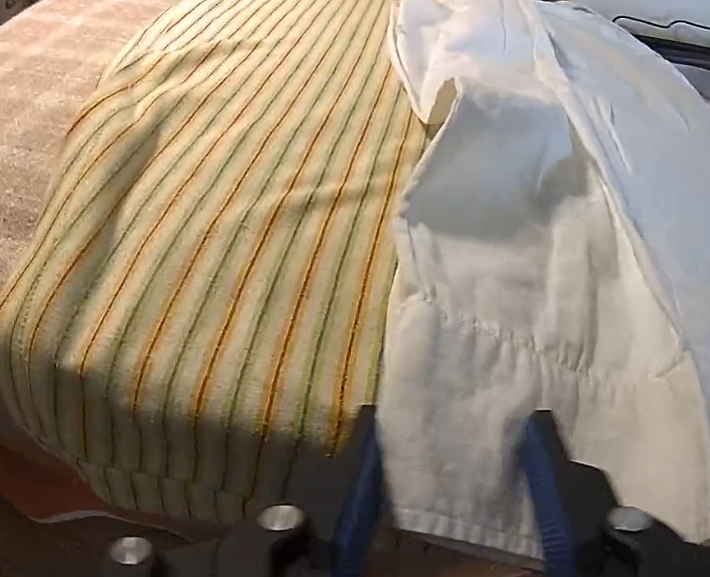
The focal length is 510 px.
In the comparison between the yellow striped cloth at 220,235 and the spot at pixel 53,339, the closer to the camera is the spot at pixel 53,339.
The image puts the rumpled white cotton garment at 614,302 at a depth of 145 mm.
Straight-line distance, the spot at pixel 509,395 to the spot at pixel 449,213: 62 mm.
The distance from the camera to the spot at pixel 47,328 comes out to 117 mm.
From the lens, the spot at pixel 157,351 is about 123 mm away.
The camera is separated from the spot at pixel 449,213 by 157 mm.
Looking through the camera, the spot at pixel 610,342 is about 136 mm away.
